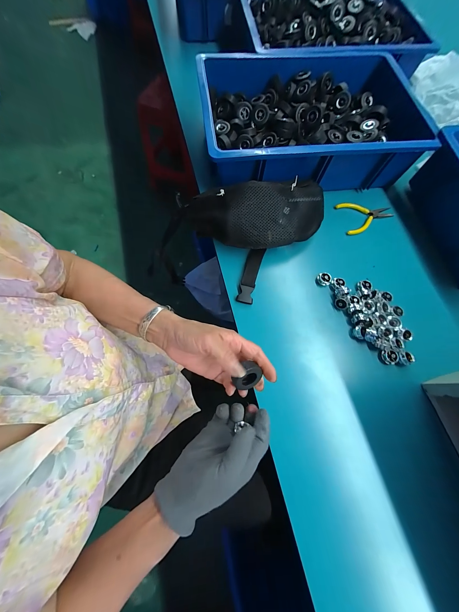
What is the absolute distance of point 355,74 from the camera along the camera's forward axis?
0.52 m

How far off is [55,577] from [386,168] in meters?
0.79

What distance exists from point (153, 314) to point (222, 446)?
0.19 metres

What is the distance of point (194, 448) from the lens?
28.2cm

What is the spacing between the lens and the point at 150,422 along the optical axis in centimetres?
37.3

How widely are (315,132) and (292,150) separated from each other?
0.435 feet

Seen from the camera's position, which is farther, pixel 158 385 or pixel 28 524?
pixel 158 385

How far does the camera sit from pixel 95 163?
59.29 inches

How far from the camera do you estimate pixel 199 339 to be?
25.3cm

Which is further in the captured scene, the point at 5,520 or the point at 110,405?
the point at 110,405

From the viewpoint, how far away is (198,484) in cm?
23.5

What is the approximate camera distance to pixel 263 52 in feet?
1.53

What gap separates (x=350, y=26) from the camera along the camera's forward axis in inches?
19.97

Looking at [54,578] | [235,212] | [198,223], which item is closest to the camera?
[54,578]

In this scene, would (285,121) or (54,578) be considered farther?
(285,121)

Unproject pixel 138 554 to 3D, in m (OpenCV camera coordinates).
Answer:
(-0.096, 0.261, 0.240)

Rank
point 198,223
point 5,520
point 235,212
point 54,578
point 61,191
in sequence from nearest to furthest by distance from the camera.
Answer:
point 5,520 → point 54,578 → point 235,212 → point 198,223 → point 61,191

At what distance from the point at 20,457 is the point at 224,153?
45.1 centimetres

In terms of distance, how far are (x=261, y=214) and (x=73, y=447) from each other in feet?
1.29

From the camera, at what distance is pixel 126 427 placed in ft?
0.99

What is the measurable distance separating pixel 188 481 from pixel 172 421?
19.8 centimetres

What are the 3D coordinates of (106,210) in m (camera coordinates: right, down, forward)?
(-0.736, -0.574, 1.307)

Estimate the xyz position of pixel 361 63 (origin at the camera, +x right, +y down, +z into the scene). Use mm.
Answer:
(311, -571, 503)
